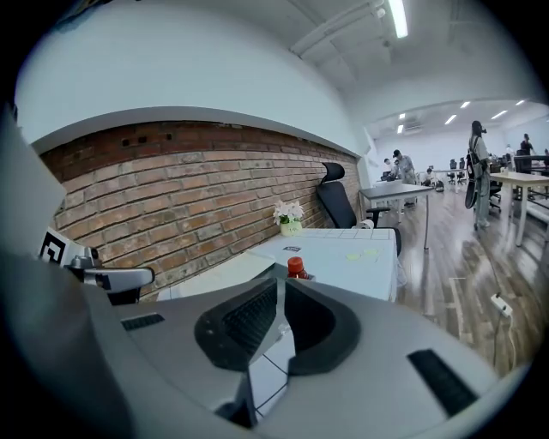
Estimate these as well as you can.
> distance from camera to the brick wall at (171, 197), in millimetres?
451 mm.
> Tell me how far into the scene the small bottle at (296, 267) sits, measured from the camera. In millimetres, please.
240 mm.
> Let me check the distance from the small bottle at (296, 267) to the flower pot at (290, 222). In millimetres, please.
459 mm.
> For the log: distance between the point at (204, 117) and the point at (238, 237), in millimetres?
612 mm.
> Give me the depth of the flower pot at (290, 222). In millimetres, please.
693 mm.
